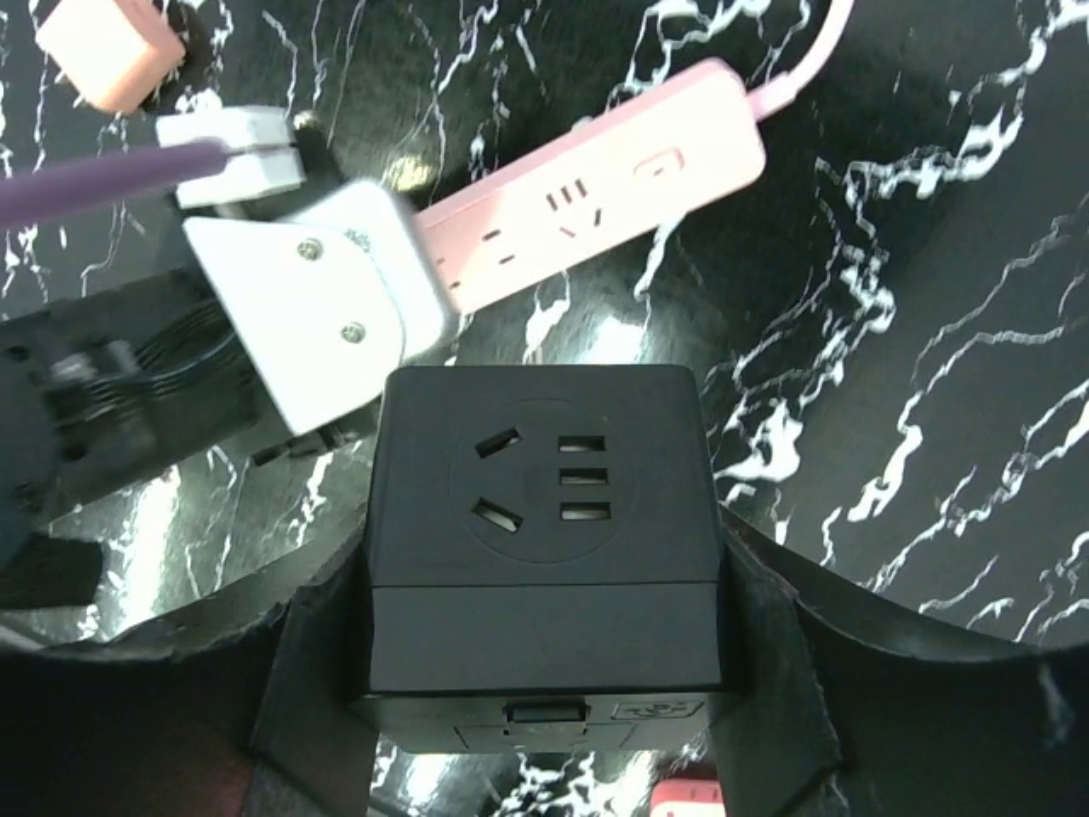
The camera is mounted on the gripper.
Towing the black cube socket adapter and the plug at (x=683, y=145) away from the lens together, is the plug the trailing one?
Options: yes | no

no

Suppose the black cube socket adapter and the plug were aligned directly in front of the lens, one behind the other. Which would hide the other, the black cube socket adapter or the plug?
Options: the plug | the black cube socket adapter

the black cube socket adapter

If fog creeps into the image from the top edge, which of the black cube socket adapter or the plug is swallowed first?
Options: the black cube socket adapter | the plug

the plug

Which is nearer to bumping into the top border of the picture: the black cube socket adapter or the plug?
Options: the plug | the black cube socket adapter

the plug

